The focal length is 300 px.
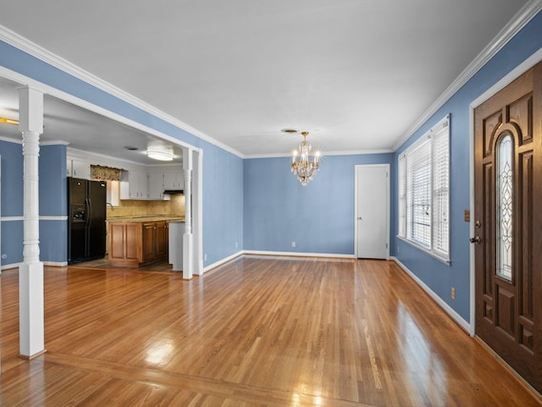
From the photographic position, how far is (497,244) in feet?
8.13

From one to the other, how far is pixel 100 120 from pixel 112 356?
3344 mm

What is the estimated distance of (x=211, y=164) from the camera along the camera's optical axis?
589 cm

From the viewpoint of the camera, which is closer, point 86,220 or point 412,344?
point 412,344

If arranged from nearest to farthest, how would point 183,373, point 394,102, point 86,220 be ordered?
point 183,373 → point 394,102 → point 86,220

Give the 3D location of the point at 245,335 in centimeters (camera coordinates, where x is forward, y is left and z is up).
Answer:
(288, 25, -126)

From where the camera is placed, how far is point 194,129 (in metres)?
5.07

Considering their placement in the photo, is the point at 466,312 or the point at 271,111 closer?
the point at 466,312

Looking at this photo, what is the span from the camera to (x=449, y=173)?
137 inches

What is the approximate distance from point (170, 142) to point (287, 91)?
6.88 feet

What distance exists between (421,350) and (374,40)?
258 centimetres

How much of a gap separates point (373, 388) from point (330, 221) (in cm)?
528

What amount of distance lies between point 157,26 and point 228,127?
2.78 m

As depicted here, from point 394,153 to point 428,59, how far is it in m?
4.33

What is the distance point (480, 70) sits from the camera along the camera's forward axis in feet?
9.00

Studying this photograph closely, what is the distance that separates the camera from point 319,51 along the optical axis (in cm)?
255

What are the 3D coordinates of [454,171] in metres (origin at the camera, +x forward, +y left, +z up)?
(3.33, -2.01, 0.35)

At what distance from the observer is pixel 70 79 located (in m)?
2.78

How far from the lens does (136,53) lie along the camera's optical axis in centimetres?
256

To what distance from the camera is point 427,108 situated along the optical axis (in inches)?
160

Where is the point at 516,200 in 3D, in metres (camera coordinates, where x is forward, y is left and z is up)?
(2.16, -1.74, 0.02)

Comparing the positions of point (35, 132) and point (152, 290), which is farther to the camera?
point (152, 290)

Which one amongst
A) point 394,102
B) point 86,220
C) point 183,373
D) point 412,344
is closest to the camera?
point 183,373
